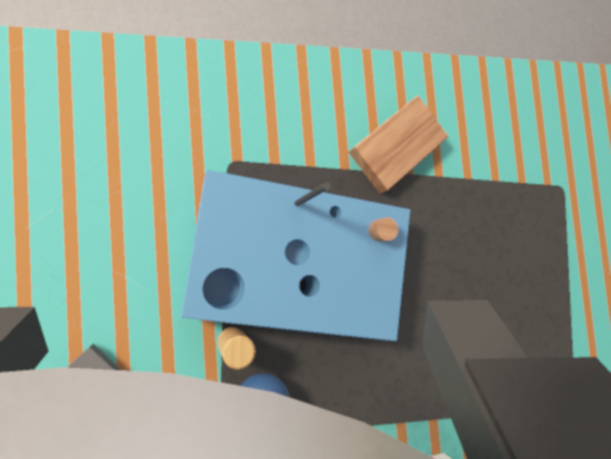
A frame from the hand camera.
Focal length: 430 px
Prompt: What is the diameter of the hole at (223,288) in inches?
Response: 1.1 inches.

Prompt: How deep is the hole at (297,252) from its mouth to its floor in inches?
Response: 0.5 inches.

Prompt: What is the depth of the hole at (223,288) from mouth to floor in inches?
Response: 1.1 inches.

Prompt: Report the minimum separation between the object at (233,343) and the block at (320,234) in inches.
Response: 0.3 inches.

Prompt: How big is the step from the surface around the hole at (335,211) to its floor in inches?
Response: 0.4 inches.

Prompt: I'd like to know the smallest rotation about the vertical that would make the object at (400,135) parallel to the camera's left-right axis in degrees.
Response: 40°.

